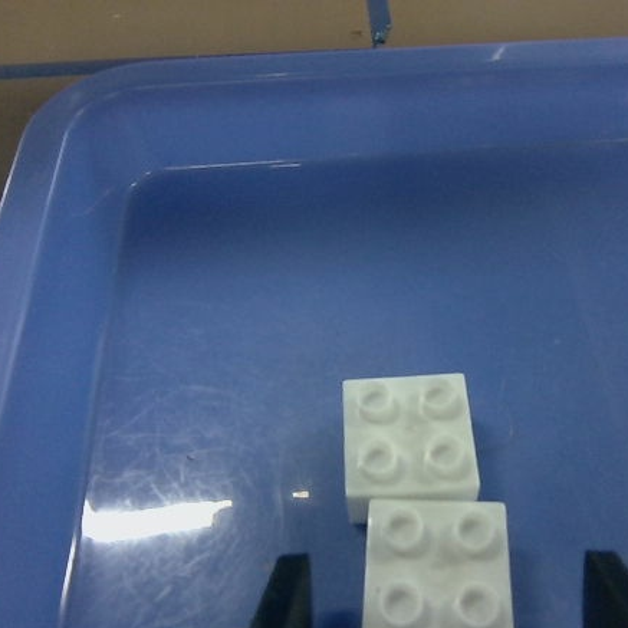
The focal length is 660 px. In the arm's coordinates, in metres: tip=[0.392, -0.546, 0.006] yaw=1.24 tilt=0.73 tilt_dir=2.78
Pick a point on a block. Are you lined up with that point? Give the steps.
Block: at (437, 604)
Where the gripper would land if lowered straight down: (447, 590)
Error right in the image ≈ -0.004 m
Error up in the image ≈ -0.008 m
Image right, in the arm's axes = (cos(yaw), sin(yaw)) = (cos(1.24), sin(1.24)) = (0.325, 0.946)
Image up, in the arm's axes = (-sin(yaw), cos(yaw)) = (-0.946, 0.325)
Move = error right · image right + error up · image up = -0.004 · (0.325, 0.946) + (-0.008) · (-0.946, 0.325) = (0.006, -0.006) m
New position = tip + move = (0.392, -0.546) + (0.006, -0.006) = (0.398, -0.552) m
Length of the move = √(0.006² + (-0.006)²) = 0.008 m
Lined up (within 0.02 m)? 0.008 < 0.02, so yes
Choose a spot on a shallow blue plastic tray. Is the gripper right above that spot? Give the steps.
Shallow blue plastic tray: at (602, 229)
Where the gripper would land if lowered straight down: (447, 590)
Error right in the image ≈ 0.061 m
Error up in the image ≈ 0.122 m
Image right, in the arm's axes = (cos(yaw), sin(yaw)) = (cos(1.24), sin(1.24)) = (0.325, 0.946)
Image up, in the arm's axes = (-sin(yaw), cos(yaw)) = (-0.946, 0.325)
Move = error right · image right + error up · image up = 0.061 · (0.325, 0.946) + 0.122 · (-0.946, 0.325) = (-0.096, 0.097) m
New position = tip + move = (0.392, -0.546) + (-0.096, 0.097) = (0.296, -0.449) m
Length of the move = √((-0.096)² + 0.097²) = 0.136 m
Lined up (within 0.02 m)? 0.136 ≥ 0.02, so no
